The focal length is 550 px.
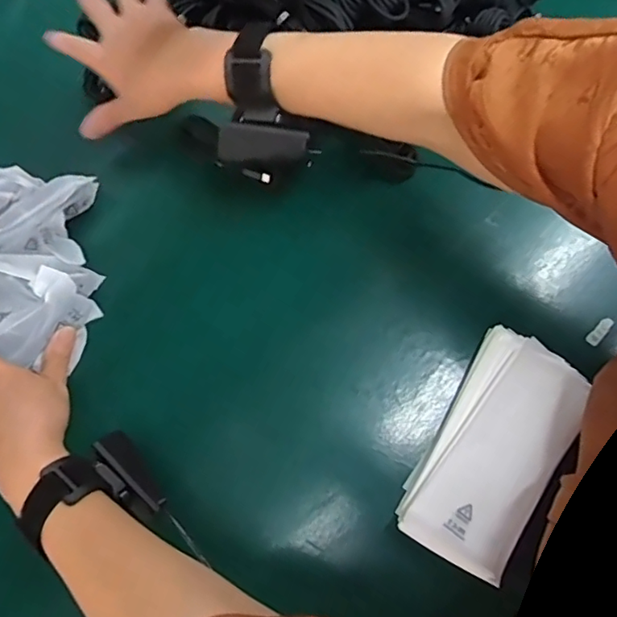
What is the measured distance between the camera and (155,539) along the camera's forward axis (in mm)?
350

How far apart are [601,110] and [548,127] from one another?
31mm

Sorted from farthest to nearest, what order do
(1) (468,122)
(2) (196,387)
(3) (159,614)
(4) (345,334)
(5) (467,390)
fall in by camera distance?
1. (4) (345,334)
2. (2) (196,387)
3. (5) (467,390)
4. (1) (468,122)
5. (3) (159,614)

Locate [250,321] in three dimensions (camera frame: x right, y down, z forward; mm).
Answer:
(-66, 15, 629)

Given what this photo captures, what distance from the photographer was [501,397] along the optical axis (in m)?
0.45

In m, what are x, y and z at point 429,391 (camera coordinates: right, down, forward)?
(0.102, 0.070, 0.461)

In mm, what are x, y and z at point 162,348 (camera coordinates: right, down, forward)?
(-152, 41, 571)

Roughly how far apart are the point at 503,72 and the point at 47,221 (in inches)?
14.57

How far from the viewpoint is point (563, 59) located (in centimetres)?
29.0

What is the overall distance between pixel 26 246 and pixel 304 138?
247 mm

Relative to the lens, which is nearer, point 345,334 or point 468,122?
point 468,122

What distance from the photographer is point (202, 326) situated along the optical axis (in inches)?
23.62

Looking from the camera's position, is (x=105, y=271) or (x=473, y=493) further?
(x=105, y=271)

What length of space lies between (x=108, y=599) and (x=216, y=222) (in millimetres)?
374

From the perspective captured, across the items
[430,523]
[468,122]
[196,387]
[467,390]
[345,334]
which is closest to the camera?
[468,122]

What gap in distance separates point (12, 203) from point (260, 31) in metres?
0.26

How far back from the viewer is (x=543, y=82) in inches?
11.71

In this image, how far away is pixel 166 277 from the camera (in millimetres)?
575

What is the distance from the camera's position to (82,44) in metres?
0.48

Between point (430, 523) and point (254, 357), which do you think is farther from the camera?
point (254, 357)

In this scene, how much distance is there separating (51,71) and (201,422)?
0.42 meters

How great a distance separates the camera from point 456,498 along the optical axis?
0.42 m

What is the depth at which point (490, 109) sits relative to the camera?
31.9 cm
